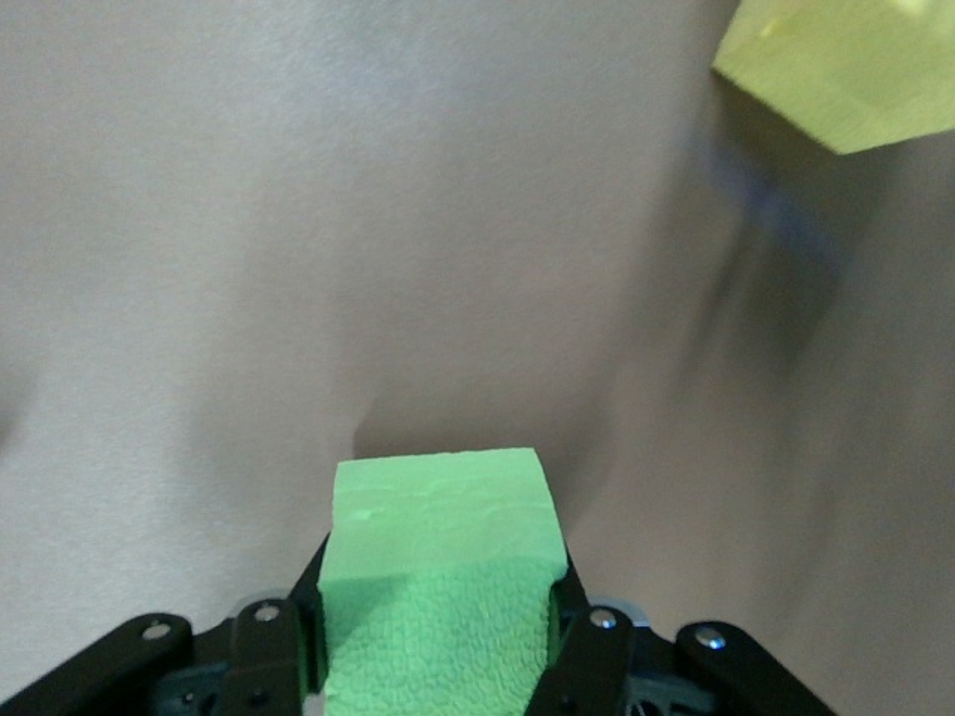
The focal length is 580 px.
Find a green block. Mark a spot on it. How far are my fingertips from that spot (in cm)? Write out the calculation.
Where the fingertips would meet: at (445, 583), depth ≈ 16.4 cm
Green block: at (445, 555), depth ≈ 12.7 cm
Ahead = object depth - fingertip depth = 12.7 - 16.4 = -3.7 cm
Right of the fingertips ≈ 0.2 cm
Down from the fingertips ≈ -2.0 cm
Straight-line distance = √(ahead² + right² + down²) = √((-3.7)² + 0.2² + (-2.0)²) = 4.2 cm
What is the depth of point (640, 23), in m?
0.176
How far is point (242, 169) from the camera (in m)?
0.163
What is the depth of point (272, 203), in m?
0.167
